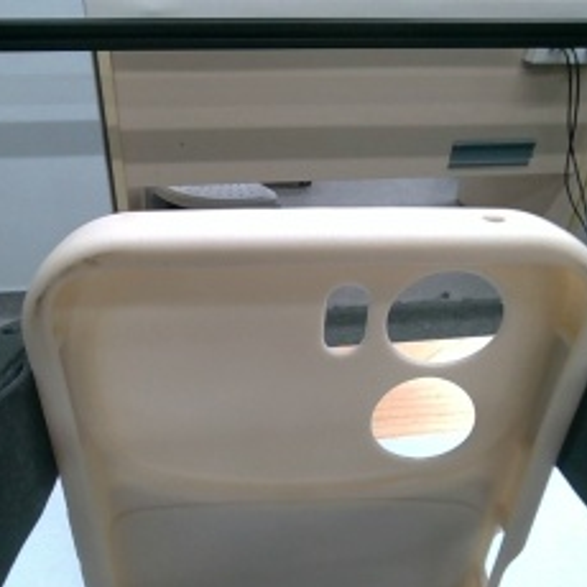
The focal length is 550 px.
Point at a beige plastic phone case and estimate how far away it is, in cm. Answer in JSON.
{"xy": [246, 506], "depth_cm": 9.4}
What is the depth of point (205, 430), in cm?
8.6
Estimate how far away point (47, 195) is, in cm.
124.4
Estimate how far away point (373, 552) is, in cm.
10.6
